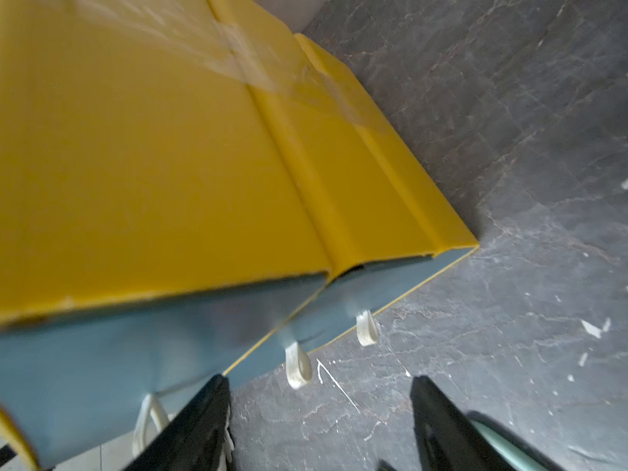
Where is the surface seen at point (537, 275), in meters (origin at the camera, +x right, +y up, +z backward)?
(0.141, -0.024, -0.161)

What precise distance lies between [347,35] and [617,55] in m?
0.213

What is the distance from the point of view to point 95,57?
0.242ft

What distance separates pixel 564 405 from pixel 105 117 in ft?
0.818

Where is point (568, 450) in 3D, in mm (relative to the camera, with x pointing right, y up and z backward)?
(150, -118, -150)

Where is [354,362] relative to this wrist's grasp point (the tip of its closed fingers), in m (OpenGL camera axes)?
(0.038, -0.070, -0.172)

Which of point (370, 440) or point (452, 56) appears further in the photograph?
point (370, 440)

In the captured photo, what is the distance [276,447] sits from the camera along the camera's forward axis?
1.222ft

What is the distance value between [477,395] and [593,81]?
197 mm

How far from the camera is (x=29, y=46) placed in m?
0.065

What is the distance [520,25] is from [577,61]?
42 millimetres

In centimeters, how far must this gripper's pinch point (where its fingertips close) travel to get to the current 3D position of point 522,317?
15.0

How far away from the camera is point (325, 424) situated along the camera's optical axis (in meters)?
0.299

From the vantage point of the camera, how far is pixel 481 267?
18.3 cm

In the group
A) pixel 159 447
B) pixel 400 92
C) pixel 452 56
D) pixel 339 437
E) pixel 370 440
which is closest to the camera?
pixel 159 447

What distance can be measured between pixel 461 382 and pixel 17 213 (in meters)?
0.243

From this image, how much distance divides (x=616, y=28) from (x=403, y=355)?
23.6 cm

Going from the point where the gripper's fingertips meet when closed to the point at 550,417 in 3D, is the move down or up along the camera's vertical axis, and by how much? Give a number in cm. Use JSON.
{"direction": "down", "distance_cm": 5.3}

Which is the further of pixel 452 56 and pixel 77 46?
pixel 452 56

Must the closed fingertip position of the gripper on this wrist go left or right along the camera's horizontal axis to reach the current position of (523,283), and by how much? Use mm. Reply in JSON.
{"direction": "right", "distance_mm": 132}

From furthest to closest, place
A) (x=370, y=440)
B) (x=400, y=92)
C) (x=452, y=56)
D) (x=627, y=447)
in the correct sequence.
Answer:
(x=370, y=440), (x=400, y=92), (x=452, y=56), (x=627, y=447)

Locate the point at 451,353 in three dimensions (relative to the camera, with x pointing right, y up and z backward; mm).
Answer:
(106, -84, -198)

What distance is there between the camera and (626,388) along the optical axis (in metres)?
0.134

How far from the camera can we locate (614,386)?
13.7 cm

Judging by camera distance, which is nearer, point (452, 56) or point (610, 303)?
point (610, 303)

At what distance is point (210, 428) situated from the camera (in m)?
0.083

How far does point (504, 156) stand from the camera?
0.173m
